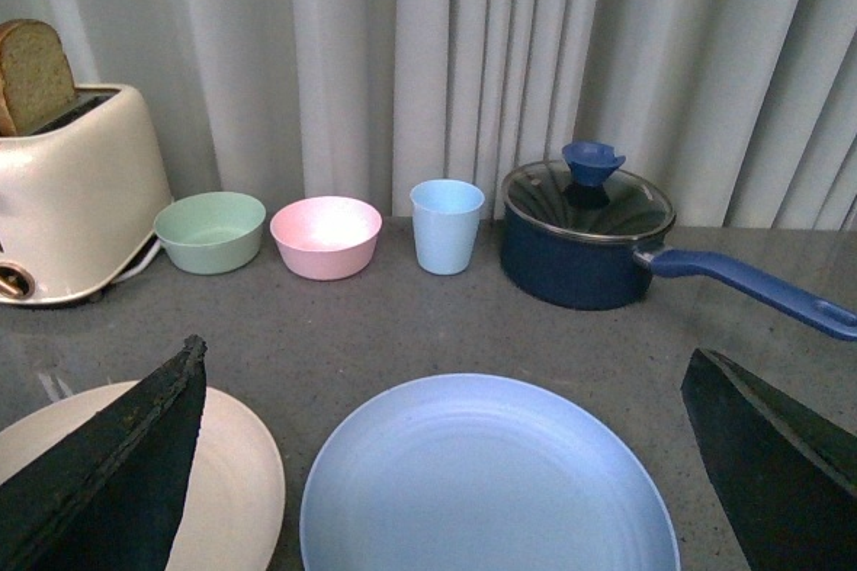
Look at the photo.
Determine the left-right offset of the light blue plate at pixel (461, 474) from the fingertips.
That's 0.039 m right.
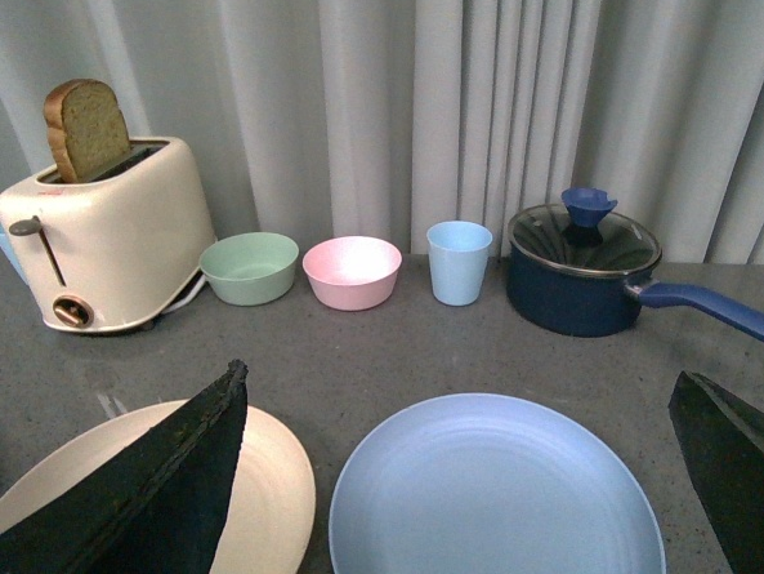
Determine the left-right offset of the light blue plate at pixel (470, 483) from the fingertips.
That's 0.037 m right.
